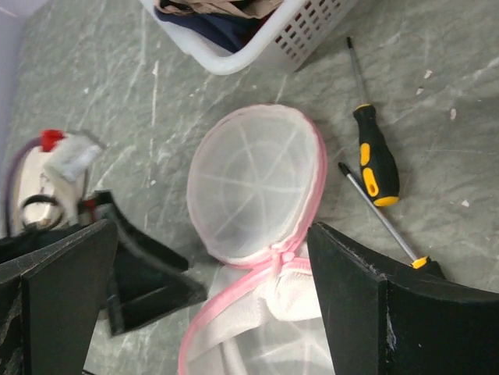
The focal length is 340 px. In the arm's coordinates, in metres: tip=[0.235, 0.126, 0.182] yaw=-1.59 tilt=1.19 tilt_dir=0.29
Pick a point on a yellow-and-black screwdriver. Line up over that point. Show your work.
Yellow-and-black screwdriver: pixel (378, 168)
Going straight down, the gripper lands at: (346, 243)
Error right in the picture ≈ 0.037 m
Error up in the picture ≈ 0.054 m
Picture right, in the arm's axes = (cos(yaw), sin(yaw)) = (cos(-1.59), sin(-1.59)) = (-0.019, -1.000)
Picture up, in the arm's axes = (-sin(yaw), cos(yaw)) = (1.000, -0.019)
Move = error right × picture right + error up × picture up = 0.037 × (-0.019, -1.000) + 0.054 × (1.000, -0.019) = (0.053, -0.038) m
Target = tip + move = (0.235, 0.126) + (0.053, -0.038) = (0.288, 0.088) m
Length of the move = √(0.053² + (-0.038)²) = 0.065 m
Already lined up (within 0.02 m)? 0.065 ≥ 0.02, so no
